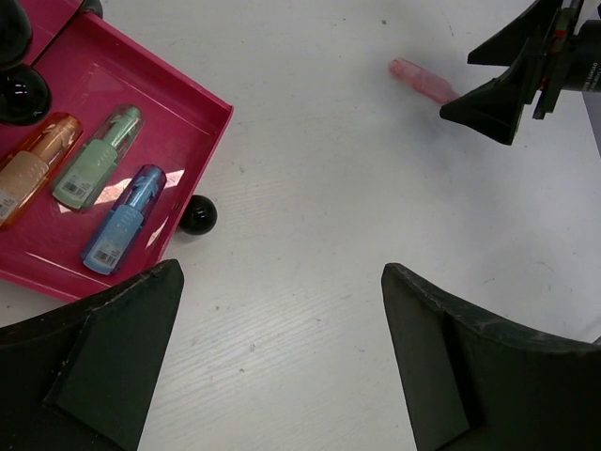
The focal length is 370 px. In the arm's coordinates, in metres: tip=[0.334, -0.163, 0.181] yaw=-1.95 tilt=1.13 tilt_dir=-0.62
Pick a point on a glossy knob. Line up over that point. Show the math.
Glossy knob: at (199, 220)
Going straight down, the gripper lands at: (193, 283)
Error right in the image ≈ -0.006 m
Error up in the image ≈ 0.044 m
Image right, in the arm's axes = (cos(yaw), sin(yaw)) = (cos(-1.95), sin(-1.95)) = (-0.370, -0.929)
Image up, in the arm's axes = (-sin(yaw), cos(yaw)) = (0.929, -0.370)
Move = error right · image right + error up · image up = -0.006 · (-0.370, -0.929) + 0.044 · (0.929, -0.370) = (0.043, -0.011) m
New position = tip + move = (0.334, -0.163) + (0.043, -0.011) = (0.377, -0.174) m
Distance to move = √(0.043² + (-0.011)²) = 0.044 m
Lined up before the move (within 0.02 m)? 0.044 ≥ 0.02, so no
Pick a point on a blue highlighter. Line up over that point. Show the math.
Blue highlighter: at (107, 249)
Going straight down, the gripper lands at: (193, 283)
Error right in the image ≈ -0.064 m
Error up in the image ≈ 0.020 m
Image right, in the arm's axes = (cos(yaw), sin(yaw)) = (cos(-1.95), sin(-1.95)) = (-0.370, -0.929)
Image up, in the arm's axes = (-sin(yaw), cos(yaw)) = (0.929, -0.370)
Move = error right · image right + error up · image up = -0.064 · (-0.370, -0.929) + 0.020 · (0.929, -0.370) = (0.042, 0.052) m
New position = tip + move = (0.334, -0.163) + (0.042, 0.052) = (0.376, -0.111) m
Distance to move = √(0.042² + 0.052²) = 0.067 m
Lined up before the move (within 0.02 m)? 0.067 ≥ 0.02, so no
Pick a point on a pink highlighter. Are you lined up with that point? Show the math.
Pink highlighter: at (408, 72)
Going straight down, the gripper lands at: (193, 283)
Error right in the image ≈ 0.219 m
Error up in the image ≈ 0.239 m
Image right, in the arm's axes = (cos(yaw), sin(yaw)) = (cos(-1.95), sin(-1.95)) = (-0.370, -0.929)
Image up, in the arm's axes = (-sin(yaw), cos(yaw)) = (0.929, -0.370)
Move = error right · image right + error up · image up = 0.219 · (-0.370, -0.929) + 0.239 · (0.929, -0.370) = (0.141, -0.292) m
New position = tip + move = (0.334, -0.163) + (0.141, -0.292) = (0.475, -0.455) m
Distance to move = √(0.141² + (-0.292)²) = 0.324 m
Lined up (within 0.02 m)? 0.324 ≥ 0.02, so no
